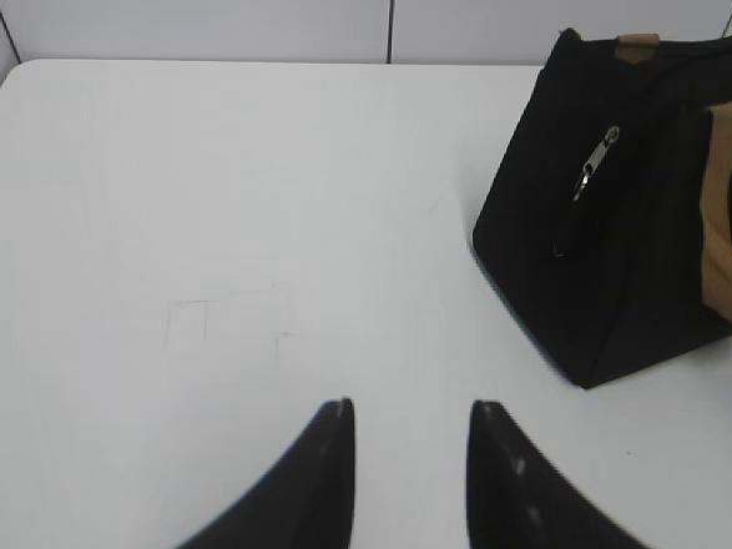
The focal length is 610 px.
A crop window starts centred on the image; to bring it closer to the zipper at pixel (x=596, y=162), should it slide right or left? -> right
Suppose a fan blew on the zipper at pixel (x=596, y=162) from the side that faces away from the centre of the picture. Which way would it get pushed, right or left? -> left
